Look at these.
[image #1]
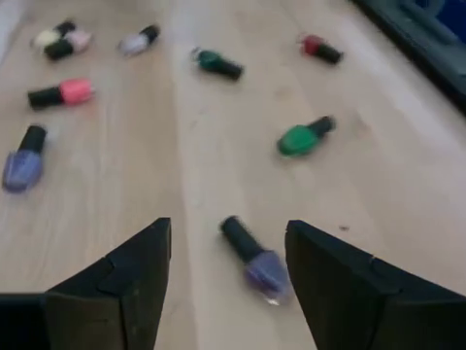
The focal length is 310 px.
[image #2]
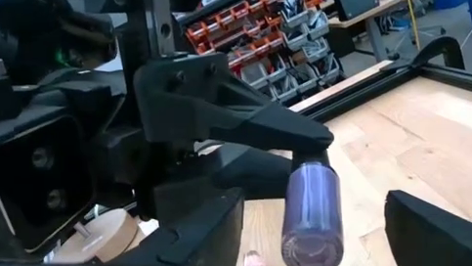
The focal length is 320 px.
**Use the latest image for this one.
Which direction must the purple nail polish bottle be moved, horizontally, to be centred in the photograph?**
left

